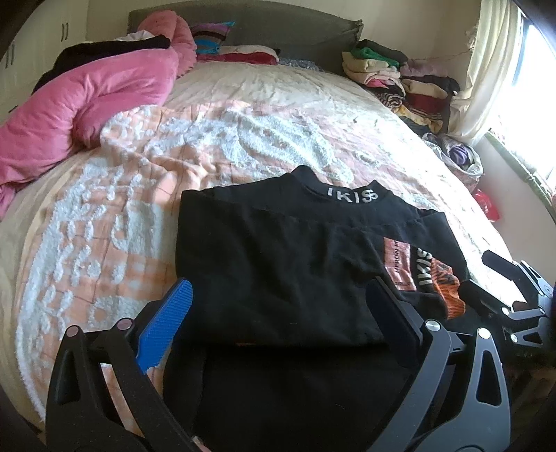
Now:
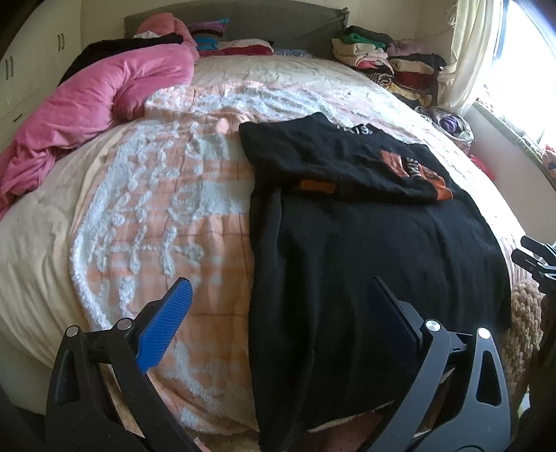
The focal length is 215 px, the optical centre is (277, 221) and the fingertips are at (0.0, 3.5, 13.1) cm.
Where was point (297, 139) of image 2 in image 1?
[257, 231]
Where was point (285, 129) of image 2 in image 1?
[244, 207]
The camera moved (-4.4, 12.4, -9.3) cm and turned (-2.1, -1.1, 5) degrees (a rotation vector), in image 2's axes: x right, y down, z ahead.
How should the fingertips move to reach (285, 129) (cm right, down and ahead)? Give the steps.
In image 1: (244, 207)
Lens distortion: too large to triangulate
Depth ≈ 32.2 cm
Right of the camera ≈ 1.3 cm
Down from the camera ≈ -14.8 cm
Offset = (right, down, depth) − fingertips = (1.3, -14.8, 32.2) − (0.0, 3.5, 13.1) = (1.3, -18.3, 19.1) cm
Is that point where the fingertips would close? no
